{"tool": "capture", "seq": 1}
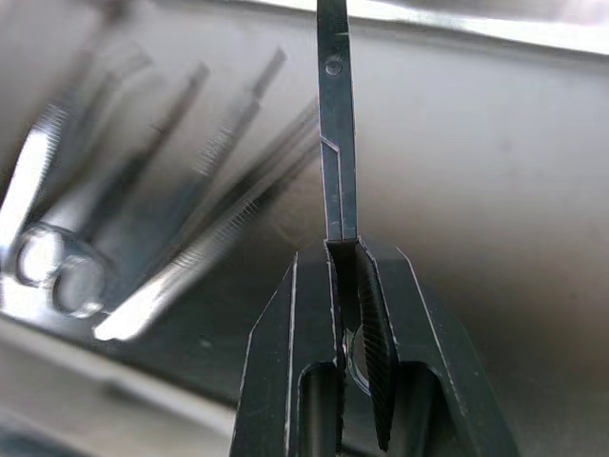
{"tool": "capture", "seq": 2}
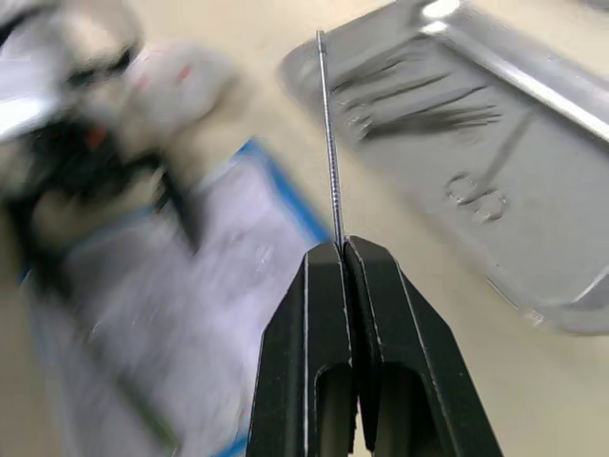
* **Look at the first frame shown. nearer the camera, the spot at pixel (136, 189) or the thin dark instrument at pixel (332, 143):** the thin dark instrument at pixel (332, 143)
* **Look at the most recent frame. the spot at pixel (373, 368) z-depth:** 6 cm
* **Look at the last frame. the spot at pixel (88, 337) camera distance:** 22 cm
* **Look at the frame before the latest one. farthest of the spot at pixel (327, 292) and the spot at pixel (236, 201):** the spot at pixel (236, 201)
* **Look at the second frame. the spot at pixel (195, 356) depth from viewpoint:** 21 cm
